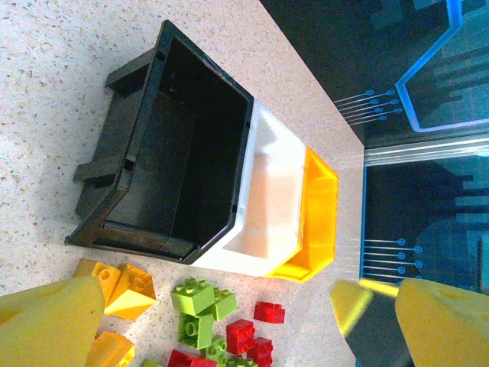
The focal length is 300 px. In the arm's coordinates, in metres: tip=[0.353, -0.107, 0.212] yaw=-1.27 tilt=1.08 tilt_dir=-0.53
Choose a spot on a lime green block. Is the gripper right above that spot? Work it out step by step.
Lime green block: at (194, 328)
Spot straight below the gripper: (25, 256)
Error right in the picture: about 0.148 m
Error up in the picture: about -0.077 m
Picture right, in the arm's axes = (cos(yaw), sin(yaw)) = (cos(-1.27), sin(-1.27)) = (0.296, -0.955)
Picture up, in the arm's axes = (-sin(yaw), cos(yaw)) = (0.955, 0.296)
Move = error right * picture right + error up * picture up = 0.148 * (0.296, -0.955) + (-0.077) * (0.955, 0.296) = (-0.030, -0.164) m
New position = tip + move = (0.353, -0.107) + (-0.030, -0.164) = (0.323, -0.271) m
Distance to move = sqrt((-0.030)^2 + (-0.164)^2) = 0.167 m
Lined up (within 0.02 m)? 0.167 >= 0.02, so no
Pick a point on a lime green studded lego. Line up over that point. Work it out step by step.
Lime green studded lego: at (192, 297)
Spot straight below the gripper: (25, 256)
Error right in the picture: about 0.136 m
Error up in the picture: about -0.044 m
Picture right, in the arm's axes = (cos(yaw), sin(yaw)) = (cos(-1.27), sin(-1.27)) = (0.296, -0.955)
Picture up, in the arm's axes = (-sin(yaw), cos(yaw)) = (0.955, 0.296)
Move = error right * picture right + error up * picture up = 0.136 * (0.296, -0.955) + (-0.044) * (0.955, 0.296) = (-0.002, -0.143) m
New position = tip + move = (0.353, -0.107) + (-0.002, -0.143) = (0.351, -0.250) m
Distance to move = sqrt((-0.002)^2 + (-0.143)^2) = 0.143 m
Lined up before moving (within 0.02 m)? 0.143 >= 0.02, so no
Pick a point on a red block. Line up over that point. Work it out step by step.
Red block: at (269, 313)
Spot straight below the gripper: (25, 256)
Error right in the picture: about 0.287 m
Error up in the picture: about -0.090 m
Picture right, in the arm's axes = (cos(yaw), sin(yaw)) = (cos(-1.27), sin(-1.27)) = (0.296, -0.955)
Picture up, in the arm's axes = (-sin(yaw), cos(yaw)) = (0.955, 0.296)
Move = error right * picture right + error up * picture up = 0.287 * (0.296, -0.955) + (-0.090) * (0.955, 0.296) = (-0.001, -0.301) m
New position = tip + move = (0.353, -0.107) + (-0.001, -0.301) = (0.352, -0.408) m
Distance to move = sqrt((-0.001)^2 + (-0.301)^2) = 0.301 m
Lined up before moving (within 0.02 m)? 0.301 >= 0.02, so no
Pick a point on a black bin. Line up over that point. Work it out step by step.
Black bin: at (162, 177)
Spot straight below the gripper: (25, 256)
Error right in the picture: about 0.111 m
Error up in the picture: about 0.074 m
Picture right, in the arm's axes = (cos(yaw), sin(yaw)) = (cos(-1.27), sin(-1.27)) = (0.296, -0.955)
Picture up, in the arm's axes = (-sin(yaw), cos(yaw)) = (0.955, 0.296)
Move = error right * picture right + error up * picture up = 0.111 * (0.296, -0.955) + 0.074 * (0.955, 0.296) = (0.104, -0.084) m
New position = tip + move = (0.353, -0.107) + (0.104, -0.084) = (0.457, -0.191) m
Distance to move = sqrt(0.104^2 + (-0.084)^2) = 0.134 m
Lined up before moving (within 0.02 m)? 0.134 >= 0.02, so no
